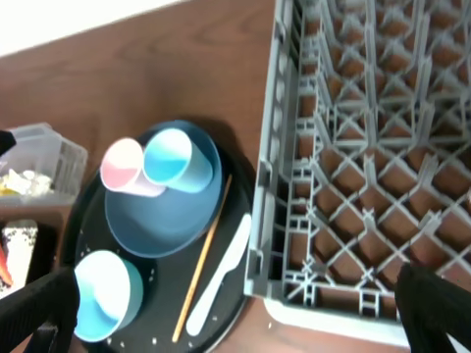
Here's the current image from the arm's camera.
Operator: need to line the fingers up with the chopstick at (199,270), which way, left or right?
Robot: left
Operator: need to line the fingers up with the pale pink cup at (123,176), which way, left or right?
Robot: left
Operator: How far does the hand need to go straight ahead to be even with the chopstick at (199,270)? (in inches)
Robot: 10.7
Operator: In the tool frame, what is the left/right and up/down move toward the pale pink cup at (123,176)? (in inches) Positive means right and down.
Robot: -6.4, 4.7
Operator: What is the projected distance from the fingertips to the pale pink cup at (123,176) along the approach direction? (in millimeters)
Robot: 344
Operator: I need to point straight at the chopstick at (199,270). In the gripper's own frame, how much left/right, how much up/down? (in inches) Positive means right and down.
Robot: -2.0, 9.1
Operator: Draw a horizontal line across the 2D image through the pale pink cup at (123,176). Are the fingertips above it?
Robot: no
